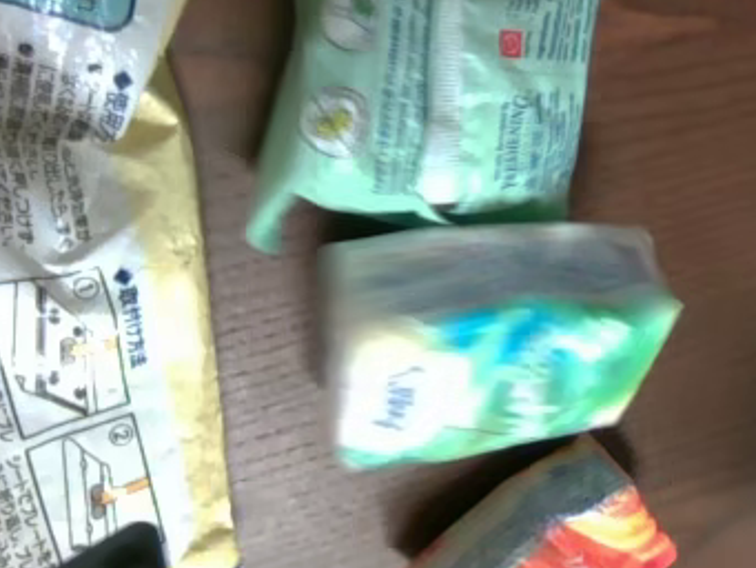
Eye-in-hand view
Would pushing the green packet near (426, 112) toward the orange foil packet near (550, 555) send it rightward in this image? -> yes
Scanning the photo from left to right, which object comes up first: the orange foil packet near (550, 555) or the green packet near (426, 112)? -> the green packet
When painting this scene from back to front, would the orange foil packet near (550, 555) be painted before the green packet near (426, 112)? -> yes
If depth keying removed only the more distant of the orange foil packet near (550, 555) and the green packet near (426, 112), would the green packet near (426, 112) disappear from the picture? -> no
